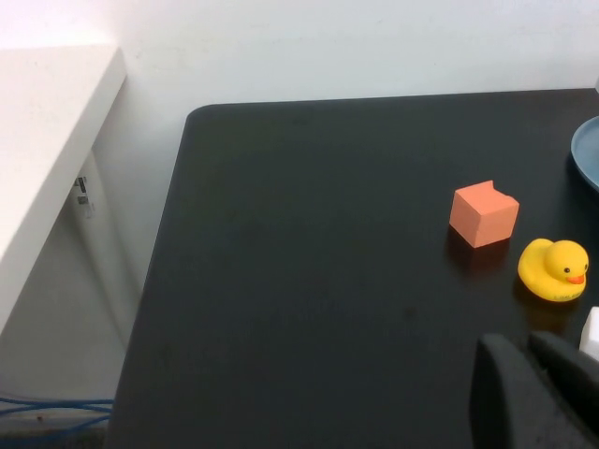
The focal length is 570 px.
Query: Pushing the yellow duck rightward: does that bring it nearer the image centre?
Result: no
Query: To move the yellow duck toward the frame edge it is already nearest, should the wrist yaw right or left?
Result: left
